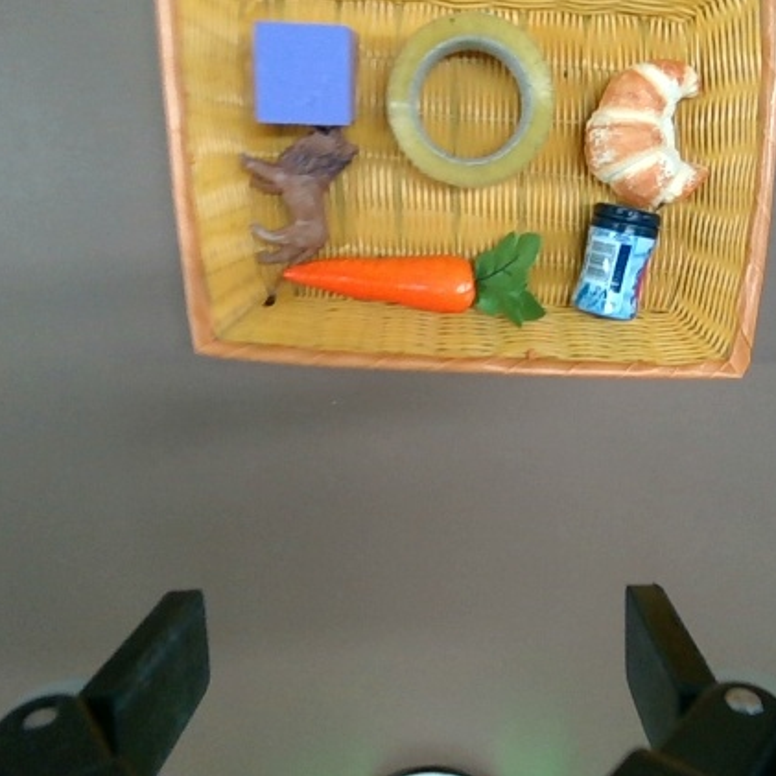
**Planning a pinch grasp on the tape: how wide is it?**
4.4 inches

**Now find how far the tape located at <467, 32> is from the croissant located at <631, 142>.**
5.1 inches

